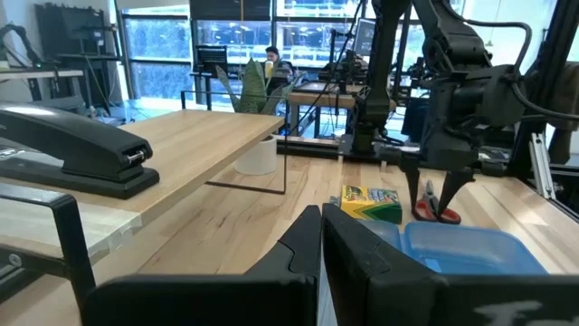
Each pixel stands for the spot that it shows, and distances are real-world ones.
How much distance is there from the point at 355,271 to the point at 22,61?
3.917 metres

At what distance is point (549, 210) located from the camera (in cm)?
53.7

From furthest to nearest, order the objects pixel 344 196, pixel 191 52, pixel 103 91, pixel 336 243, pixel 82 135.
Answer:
pixel 191 52 → pixel 103 91 → pixel 344 196 → pixel 82 135 → pixel 336 243

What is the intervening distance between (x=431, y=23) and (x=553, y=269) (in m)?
0.389

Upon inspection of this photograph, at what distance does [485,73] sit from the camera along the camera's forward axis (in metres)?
0.384

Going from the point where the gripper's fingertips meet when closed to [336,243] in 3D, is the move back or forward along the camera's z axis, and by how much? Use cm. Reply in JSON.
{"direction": "back", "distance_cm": 2.8}

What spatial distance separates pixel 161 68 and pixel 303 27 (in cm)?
204.4

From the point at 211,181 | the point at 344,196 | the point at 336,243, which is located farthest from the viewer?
the point at 211,181

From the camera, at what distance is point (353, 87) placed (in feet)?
6.786

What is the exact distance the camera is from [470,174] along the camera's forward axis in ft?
1.452

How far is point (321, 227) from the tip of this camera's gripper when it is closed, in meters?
0.025

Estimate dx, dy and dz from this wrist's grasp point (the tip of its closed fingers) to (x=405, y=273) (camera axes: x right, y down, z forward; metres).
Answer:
(0.012, 0.002, -0.052)

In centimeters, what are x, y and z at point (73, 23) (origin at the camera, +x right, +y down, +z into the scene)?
(-244.6, -158.8, 324.3)

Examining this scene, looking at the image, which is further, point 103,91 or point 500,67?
point 103,91

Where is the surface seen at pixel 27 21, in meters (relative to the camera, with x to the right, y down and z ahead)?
(-2.799, -1.529, 3.075)

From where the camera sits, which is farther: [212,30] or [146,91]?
[146,91]

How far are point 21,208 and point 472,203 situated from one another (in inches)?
24.84

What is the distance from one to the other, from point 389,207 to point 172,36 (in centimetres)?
424.4

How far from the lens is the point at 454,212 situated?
1.630 ft

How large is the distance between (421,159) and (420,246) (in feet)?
0.492

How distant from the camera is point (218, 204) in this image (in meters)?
0.507

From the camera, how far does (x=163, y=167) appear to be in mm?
265

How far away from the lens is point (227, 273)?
350mm

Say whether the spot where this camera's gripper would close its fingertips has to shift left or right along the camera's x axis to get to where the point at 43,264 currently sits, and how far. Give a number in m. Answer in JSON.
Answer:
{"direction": "left", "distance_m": 0.140}

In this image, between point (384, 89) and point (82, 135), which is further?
point (384, 89)

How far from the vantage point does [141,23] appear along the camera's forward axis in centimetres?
390.7

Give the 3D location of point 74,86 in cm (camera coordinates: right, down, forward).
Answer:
(-230.5, -84.2, 307.0)
